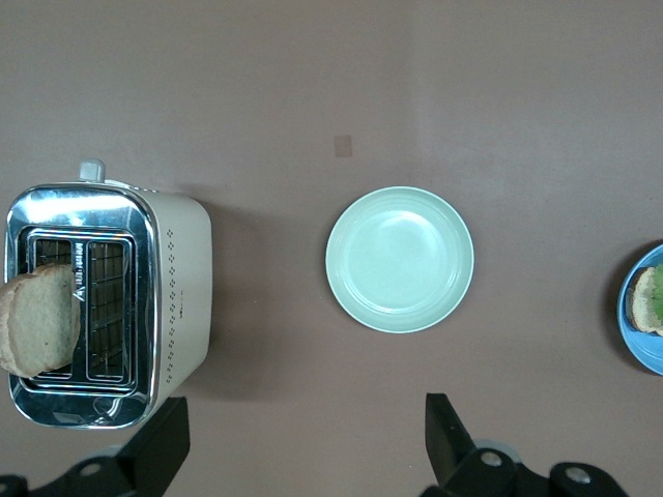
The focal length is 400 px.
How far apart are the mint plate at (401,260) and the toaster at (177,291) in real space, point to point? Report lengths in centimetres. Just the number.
29.0
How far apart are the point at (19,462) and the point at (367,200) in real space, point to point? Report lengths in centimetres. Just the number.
64.6
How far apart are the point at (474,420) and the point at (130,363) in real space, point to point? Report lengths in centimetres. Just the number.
46.4
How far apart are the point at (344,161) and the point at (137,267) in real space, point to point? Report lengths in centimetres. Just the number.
29.9
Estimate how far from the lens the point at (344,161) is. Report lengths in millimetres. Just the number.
553
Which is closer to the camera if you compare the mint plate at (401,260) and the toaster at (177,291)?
toaster
